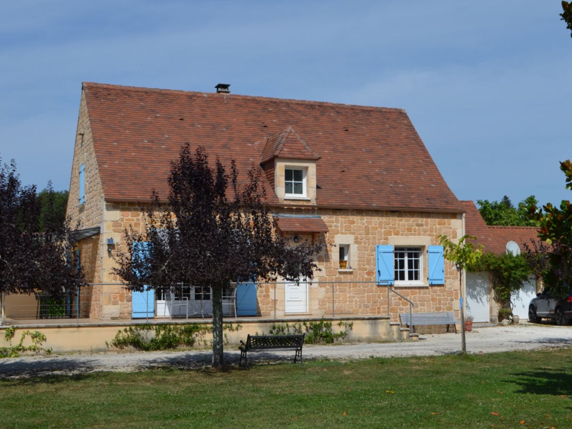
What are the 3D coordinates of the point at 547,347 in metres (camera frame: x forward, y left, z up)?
(18.89, -6.57, -3.33)

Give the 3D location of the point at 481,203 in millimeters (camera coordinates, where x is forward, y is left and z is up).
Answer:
(51406, -13300, 744)

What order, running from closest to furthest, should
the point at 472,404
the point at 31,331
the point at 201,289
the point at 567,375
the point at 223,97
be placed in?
1. the point at 472,404
2. the point at 567,375
3. the point at 31,331
4. the point at 201,289
5. the point at 223,97

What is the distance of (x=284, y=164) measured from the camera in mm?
23038

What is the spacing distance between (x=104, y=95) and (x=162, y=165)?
3761 millimetres

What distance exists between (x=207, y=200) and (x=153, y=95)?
11591 millimetres

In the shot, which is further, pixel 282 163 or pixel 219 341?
pixel 282 163

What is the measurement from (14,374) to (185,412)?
20.1 ft

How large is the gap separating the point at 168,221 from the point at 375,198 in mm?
10203

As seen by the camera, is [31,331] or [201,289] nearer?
[31,331]

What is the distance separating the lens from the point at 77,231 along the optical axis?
14.8m

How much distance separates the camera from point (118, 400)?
1139 cm

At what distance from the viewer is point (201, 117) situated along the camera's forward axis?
25210 mm

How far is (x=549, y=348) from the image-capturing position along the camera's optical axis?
60.2ft

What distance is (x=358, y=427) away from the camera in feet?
29.4

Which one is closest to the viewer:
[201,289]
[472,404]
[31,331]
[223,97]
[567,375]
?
[472,404]

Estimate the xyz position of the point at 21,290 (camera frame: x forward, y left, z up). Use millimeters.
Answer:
(13652, 4616, -1335)

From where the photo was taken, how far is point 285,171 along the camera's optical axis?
23208 mm

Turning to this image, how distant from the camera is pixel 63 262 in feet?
45.6

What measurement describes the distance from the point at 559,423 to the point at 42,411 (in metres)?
6.77

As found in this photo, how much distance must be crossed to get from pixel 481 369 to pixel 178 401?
6101 mm

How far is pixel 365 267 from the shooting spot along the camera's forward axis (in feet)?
77.3

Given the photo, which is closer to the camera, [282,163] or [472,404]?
[472,404]
